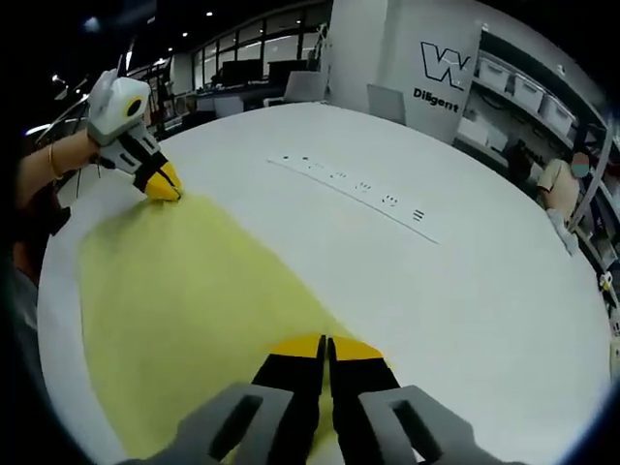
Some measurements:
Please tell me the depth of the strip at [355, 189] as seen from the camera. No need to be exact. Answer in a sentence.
In camera coordinates, the strip at [355, 189] has a depth of 27 cm.
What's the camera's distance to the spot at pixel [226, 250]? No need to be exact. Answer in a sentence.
The spot at pixel [226, 250] appears at a camera distance of 17 cm.
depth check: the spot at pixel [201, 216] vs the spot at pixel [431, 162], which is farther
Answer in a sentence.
Given the spot at pixel [201, 216] and the spot at pixel [431, 162], the farther one from the lens is the spot at pixel [431, 162].
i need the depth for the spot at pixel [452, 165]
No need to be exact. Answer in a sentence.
From where the picture was taken, the spot at pixel [452, 165] is about 43 cm away.
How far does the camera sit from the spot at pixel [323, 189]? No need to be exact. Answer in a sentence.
Relative to the camera, the spot at pixel [323, 189] sits at a depth of 26 cm.
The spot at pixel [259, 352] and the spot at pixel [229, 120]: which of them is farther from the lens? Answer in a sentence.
Between the spot at pixel [259, 352] and the spot at pixel [229, 120], the greater distance from the camera belongs to the spot at pixel [229, 120].
